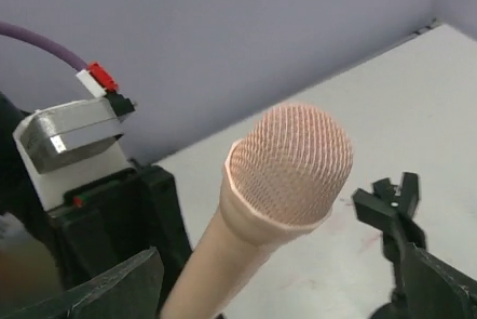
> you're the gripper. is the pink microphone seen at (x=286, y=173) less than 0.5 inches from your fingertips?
No.
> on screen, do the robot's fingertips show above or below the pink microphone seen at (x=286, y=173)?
Below.
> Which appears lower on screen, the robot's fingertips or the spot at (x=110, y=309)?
The spot at (x=110, y=309).
